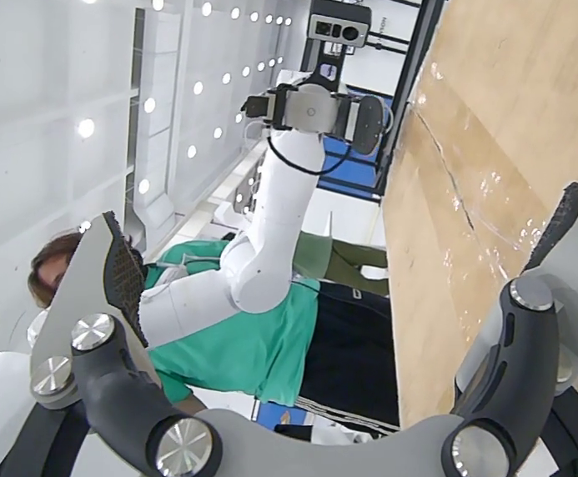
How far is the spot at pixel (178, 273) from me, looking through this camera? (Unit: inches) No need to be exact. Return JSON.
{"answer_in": 41}
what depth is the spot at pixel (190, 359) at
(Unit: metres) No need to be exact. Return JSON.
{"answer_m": 1.02}
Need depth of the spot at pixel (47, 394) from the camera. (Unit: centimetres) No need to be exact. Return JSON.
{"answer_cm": 8}
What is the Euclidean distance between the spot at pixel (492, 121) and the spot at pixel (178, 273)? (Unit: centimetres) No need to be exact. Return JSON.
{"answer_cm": 95}
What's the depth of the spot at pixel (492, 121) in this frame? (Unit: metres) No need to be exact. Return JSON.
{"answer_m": 0.19}
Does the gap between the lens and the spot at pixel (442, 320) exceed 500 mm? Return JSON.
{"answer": false}
